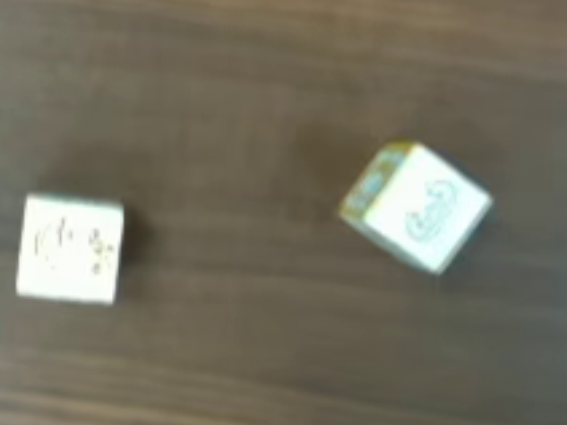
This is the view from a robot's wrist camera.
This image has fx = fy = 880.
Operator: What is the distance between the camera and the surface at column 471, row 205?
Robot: 0.286 m
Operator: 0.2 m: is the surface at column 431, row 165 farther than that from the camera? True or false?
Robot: true
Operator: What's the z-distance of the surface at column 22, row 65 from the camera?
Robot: 0.281 m
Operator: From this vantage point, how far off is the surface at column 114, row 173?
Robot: 0.291 m
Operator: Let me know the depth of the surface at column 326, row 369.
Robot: 0.313 m
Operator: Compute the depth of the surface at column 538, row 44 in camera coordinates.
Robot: 0.321 m
